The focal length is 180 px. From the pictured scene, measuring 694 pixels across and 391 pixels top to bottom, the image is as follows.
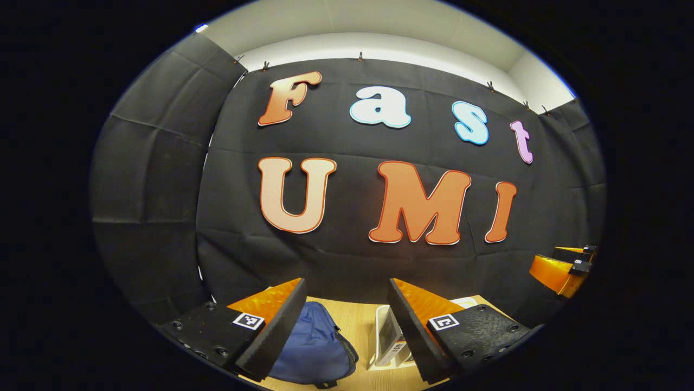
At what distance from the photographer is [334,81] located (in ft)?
2.03

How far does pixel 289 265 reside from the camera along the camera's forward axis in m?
0.67

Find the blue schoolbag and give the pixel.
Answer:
[312, 347]

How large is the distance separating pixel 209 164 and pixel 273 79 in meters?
0.60

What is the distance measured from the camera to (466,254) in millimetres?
527

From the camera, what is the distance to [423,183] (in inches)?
22.12

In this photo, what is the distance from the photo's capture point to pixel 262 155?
632 millimetres

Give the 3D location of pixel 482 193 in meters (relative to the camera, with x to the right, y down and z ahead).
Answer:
(0.522, -0.024, 0.515)

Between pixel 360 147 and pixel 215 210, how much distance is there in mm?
699

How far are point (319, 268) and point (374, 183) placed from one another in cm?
43.2

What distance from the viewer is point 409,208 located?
56.5 centimetres

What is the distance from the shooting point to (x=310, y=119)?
0.62 metres

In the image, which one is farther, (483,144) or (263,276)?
(263,276)

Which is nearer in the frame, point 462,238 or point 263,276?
point 462,238

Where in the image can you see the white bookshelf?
(379, 322)

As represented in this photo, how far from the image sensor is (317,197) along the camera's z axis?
609 millimetres

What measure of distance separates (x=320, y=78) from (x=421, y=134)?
0.55 m

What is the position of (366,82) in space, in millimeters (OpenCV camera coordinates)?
(94, -592, 612)
